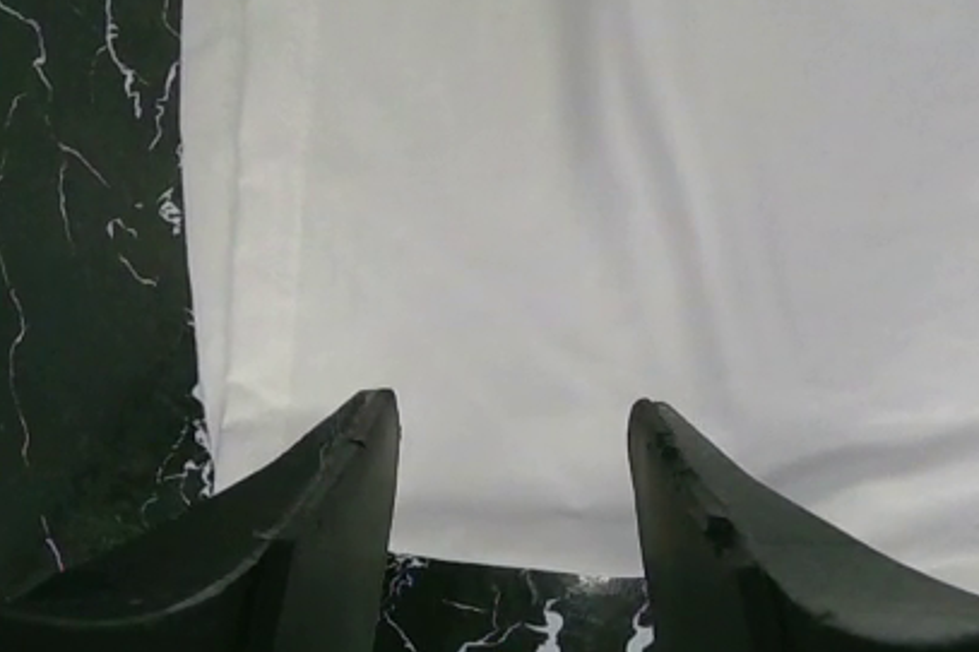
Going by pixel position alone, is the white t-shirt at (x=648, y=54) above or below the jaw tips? Above.
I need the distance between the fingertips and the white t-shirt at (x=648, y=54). 12.8 centimetres.
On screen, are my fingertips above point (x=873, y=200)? No.
